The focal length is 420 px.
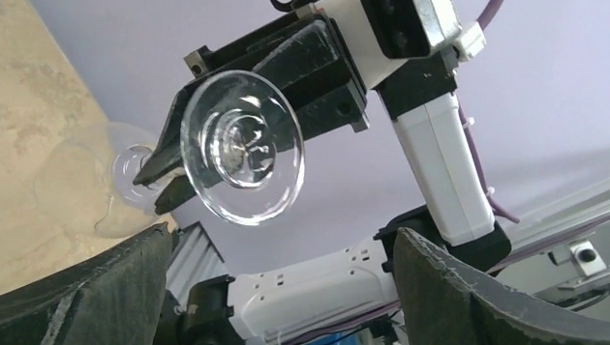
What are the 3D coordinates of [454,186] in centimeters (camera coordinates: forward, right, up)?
(39.0, 14.0, -1.3)

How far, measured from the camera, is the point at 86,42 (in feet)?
2.329

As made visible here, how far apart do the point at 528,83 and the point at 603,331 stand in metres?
0.782

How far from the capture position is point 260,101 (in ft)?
0.625

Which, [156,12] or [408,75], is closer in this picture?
[408,75]

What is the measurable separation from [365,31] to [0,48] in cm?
54.1

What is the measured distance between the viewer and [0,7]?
0.573 m

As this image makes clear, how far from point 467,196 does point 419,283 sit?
1.006 ft

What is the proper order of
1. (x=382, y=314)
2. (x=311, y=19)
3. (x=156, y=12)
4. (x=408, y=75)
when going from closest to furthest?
(x=311, y=19), (x=408, y=75), (x=156, y=12), (x=382, y=314)

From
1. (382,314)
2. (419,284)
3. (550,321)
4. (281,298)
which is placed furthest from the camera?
(382,314)

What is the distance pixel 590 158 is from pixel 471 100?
10.61 inches

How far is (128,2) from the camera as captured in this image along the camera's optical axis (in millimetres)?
687

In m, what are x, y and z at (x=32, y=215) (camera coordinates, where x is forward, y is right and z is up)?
(0.475, -0.314, -0.050)

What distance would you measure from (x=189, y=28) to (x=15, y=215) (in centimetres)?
39.9

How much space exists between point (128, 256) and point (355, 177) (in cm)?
67.5

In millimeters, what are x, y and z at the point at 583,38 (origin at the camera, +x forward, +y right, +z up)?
(705, 479, 232)

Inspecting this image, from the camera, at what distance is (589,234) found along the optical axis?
0.736 m

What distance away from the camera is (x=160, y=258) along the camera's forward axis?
135 millimetres

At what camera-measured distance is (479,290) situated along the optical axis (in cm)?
9.0

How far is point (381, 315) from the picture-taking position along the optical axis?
82.0 cm

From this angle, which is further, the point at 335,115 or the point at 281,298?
the point at 281,298

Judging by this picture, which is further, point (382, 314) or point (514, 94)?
point (382, 314)

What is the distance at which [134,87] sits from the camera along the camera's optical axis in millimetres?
732
